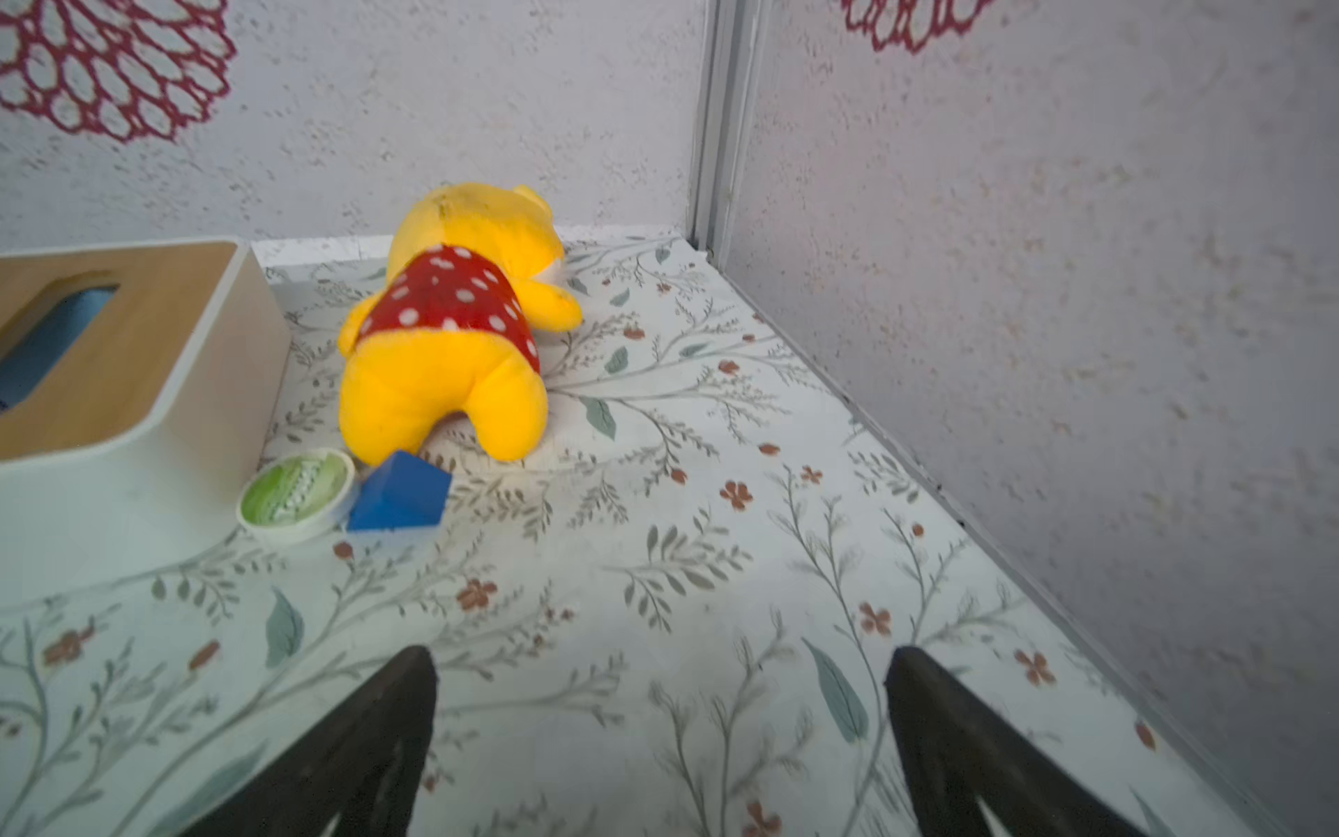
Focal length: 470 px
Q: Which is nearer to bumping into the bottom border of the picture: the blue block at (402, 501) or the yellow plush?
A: the blue block
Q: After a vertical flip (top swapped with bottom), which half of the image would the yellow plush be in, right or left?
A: left
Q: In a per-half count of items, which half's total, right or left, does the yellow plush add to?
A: left
